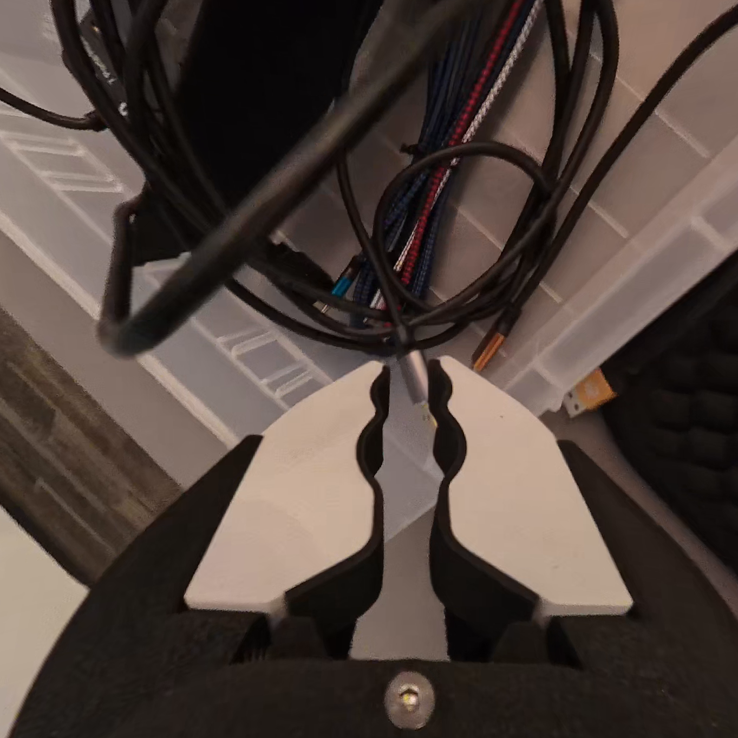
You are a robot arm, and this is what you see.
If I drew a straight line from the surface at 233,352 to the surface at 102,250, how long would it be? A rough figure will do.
2 inches
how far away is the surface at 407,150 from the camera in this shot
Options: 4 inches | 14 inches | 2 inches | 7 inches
7 inches
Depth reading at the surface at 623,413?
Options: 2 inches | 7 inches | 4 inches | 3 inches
7 inches
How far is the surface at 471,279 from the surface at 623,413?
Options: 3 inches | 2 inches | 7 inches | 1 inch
3 inches
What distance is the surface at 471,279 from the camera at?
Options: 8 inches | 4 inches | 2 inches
8 inches
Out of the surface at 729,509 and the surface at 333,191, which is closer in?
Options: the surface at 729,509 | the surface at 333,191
the surface at 729,509
